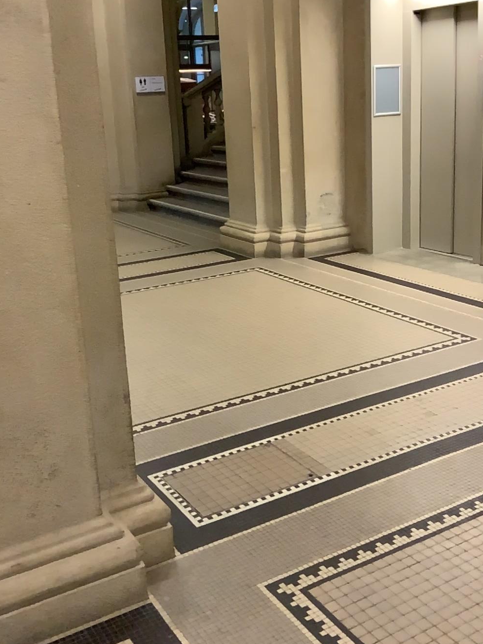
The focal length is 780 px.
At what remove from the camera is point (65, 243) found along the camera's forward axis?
228cm

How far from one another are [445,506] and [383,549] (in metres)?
0.38

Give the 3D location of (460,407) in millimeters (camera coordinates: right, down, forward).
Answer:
(1080, 421, 3833)

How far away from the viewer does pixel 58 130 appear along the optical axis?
225 cm

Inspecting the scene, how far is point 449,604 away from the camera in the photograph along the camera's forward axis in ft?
8.02

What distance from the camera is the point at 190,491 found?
10.6 ft

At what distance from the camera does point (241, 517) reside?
3010 millimetres

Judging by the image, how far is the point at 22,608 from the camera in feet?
7.84

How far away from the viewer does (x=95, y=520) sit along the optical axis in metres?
2.55

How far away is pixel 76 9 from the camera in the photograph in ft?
7.54

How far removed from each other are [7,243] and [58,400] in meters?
0.51

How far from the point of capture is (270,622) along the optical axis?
2.42m

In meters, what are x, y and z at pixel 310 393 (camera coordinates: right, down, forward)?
(0.37, 0.38, 4.16)

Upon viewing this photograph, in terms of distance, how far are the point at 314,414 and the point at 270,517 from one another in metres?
0.95

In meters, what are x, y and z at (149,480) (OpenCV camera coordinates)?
(-0.38, 0.66, 3.32)
